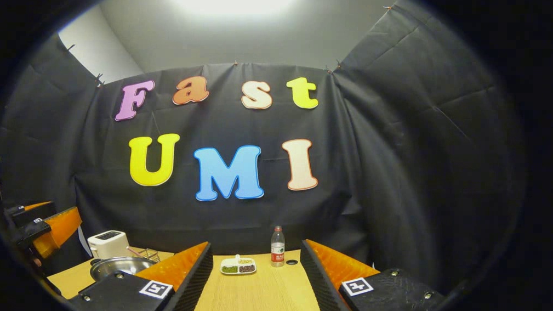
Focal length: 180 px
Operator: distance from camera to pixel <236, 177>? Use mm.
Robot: 820 millimetres
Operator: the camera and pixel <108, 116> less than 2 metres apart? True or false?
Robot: True
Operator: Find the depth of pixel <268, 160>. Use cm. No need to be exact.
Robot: 86 centimetres
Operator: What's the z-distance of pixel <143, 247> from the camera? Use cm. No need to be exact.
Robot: 65 centimetres
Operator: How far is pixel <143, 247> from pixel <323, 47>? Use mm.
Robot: 2946 millimetres
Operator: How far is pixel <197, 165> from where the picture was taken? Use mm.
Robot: 802 millimetres
